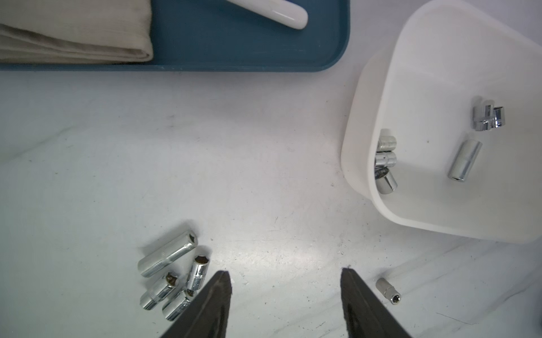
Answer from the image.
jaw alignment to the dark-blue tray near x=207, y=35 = 2.3 inches left, 4.3 inches up
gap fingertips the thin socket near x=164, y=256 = 4.9 inches
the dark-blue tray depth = 6.3 inches
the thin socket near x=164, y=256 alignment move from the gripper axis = 3.9 inches left, 2.0 inches down
